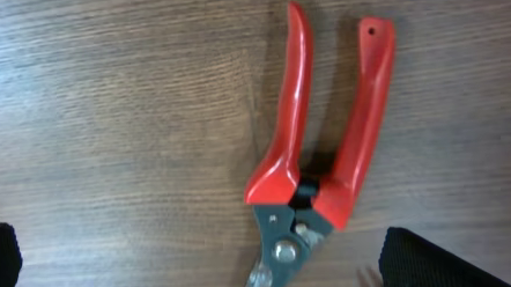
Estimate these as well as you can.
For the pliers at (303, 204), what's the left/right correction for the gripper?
right: 4.8 cm
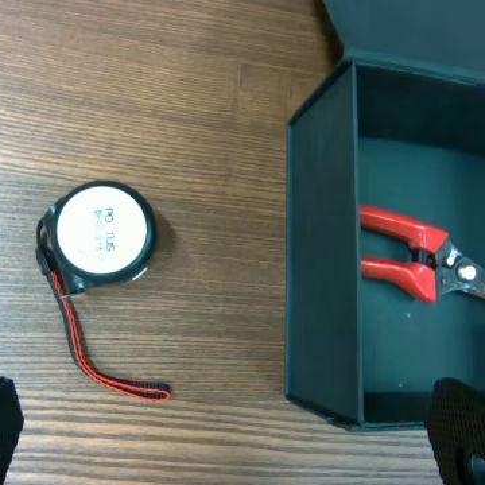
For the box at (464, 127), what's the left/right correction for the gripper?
right: 15.6 cm
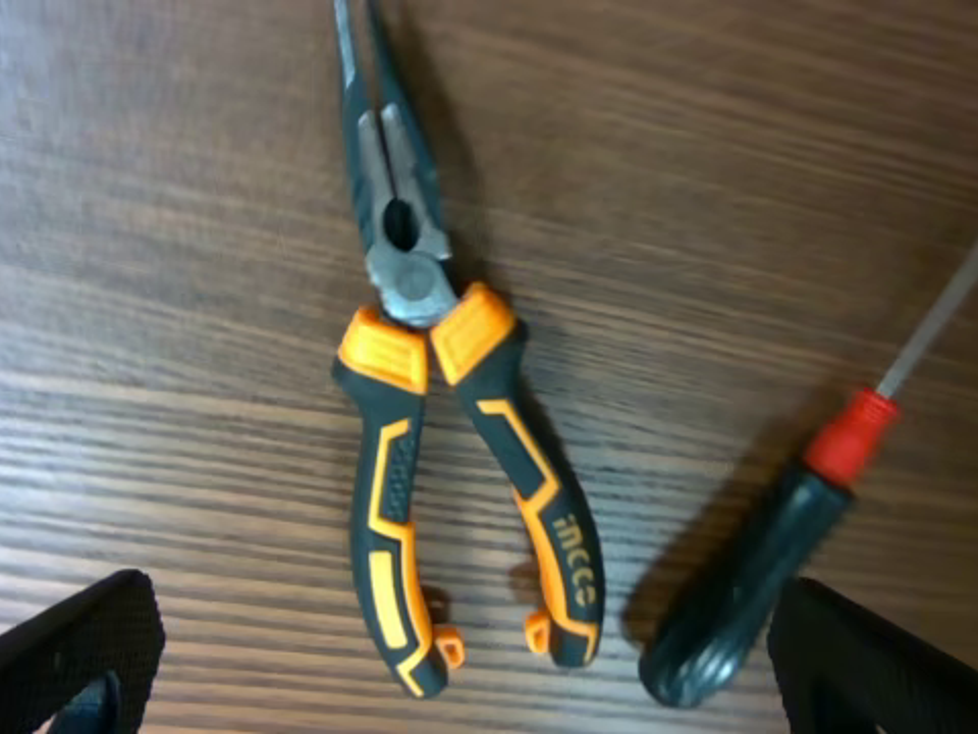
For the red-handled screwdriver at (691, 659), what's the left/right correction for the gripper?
right: 5.8 cm
